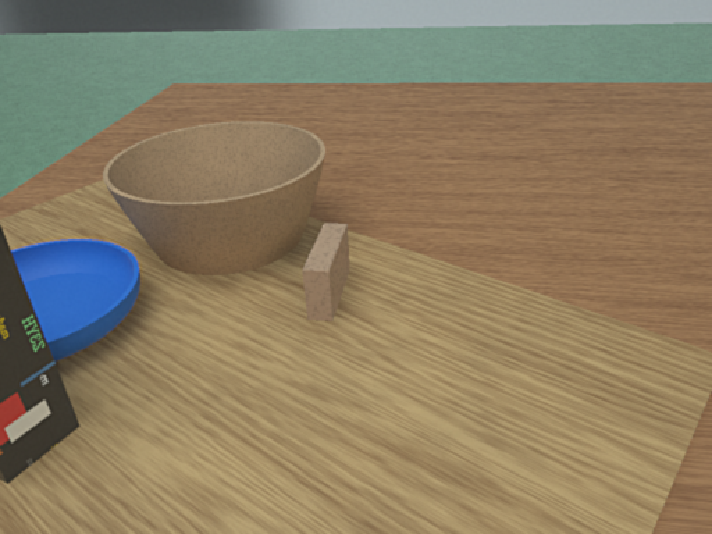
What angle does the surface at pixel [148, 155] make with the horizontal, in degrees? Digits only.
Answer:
75
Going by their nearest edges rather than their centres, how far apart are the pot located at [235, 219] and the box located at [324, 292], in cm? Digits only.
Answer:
2.6
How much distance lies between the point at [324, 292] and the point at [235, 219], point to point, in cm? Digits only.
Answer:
8.3
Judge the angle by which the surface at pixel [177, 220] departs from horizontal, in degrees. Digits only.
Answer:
74
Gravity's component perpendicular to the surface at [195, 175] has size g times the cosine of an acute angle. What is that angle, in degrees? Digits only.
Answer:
70
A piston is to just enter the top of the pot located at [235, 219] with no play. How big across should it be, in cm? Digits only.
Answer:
16.0
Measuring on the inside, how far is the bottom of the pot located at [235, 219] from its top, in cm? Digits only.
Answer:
6.5
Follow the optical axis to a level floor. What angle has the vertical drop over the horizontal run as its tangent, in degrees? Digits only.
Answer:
32
